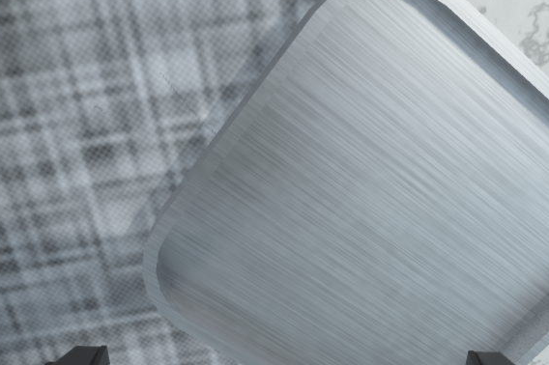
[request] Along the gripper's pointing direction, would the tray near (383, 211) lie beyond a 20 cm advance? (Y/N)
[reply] N
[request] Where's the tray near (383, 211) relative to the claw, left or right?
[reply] Right
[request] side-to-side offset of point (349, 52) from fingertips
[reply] Right 2.1 cm
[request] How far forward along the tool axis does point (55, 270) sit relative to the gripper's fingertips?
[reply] 8.7 cm
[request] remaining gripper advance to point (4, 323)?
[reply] 8.3 cm
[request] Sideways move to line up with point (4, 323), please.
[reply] Left 11.5 cm
